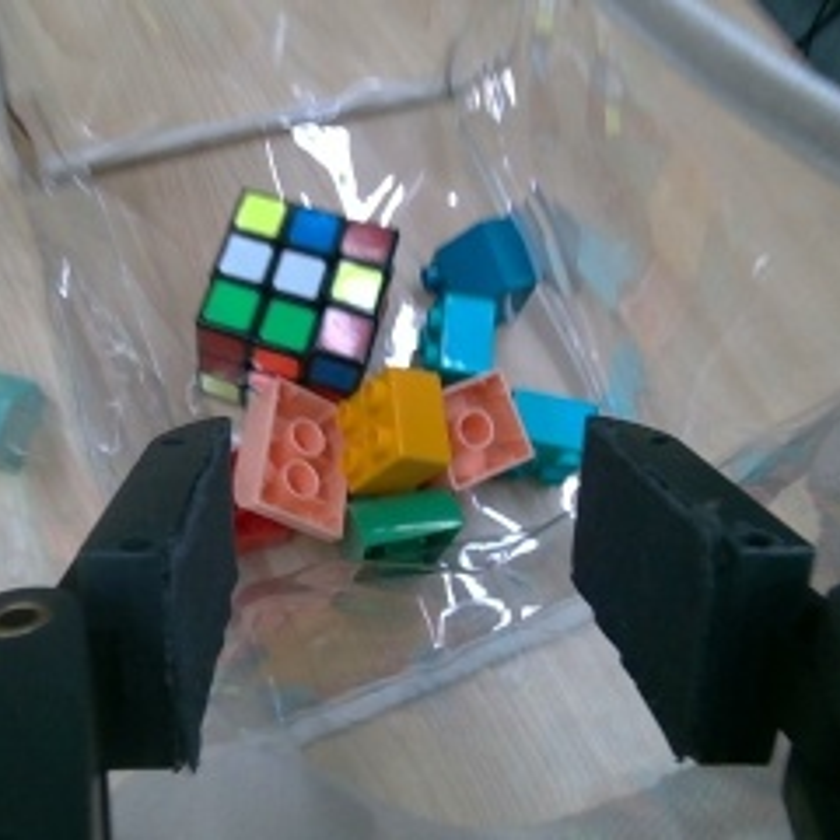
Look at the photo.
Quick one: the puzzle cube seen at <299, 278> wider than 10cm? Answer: no
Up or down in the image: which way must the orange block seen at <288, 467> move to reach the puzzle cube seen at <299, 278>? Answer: up
